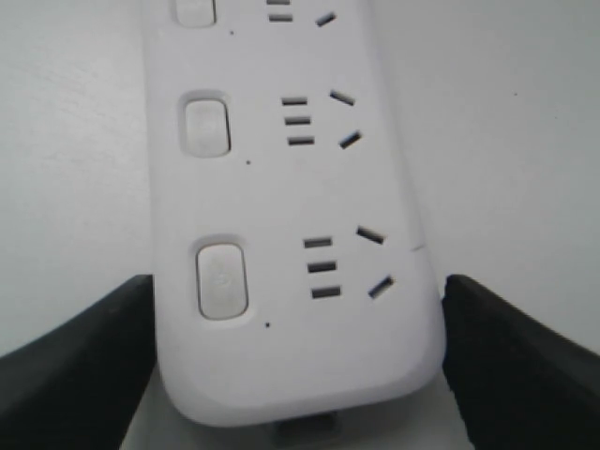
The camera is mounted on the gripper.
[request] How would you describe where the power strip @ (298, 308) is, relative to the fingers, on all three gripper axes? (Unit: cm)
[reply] Left by 0.2 cm / up by 1.1 cm / back by 0.8 cm
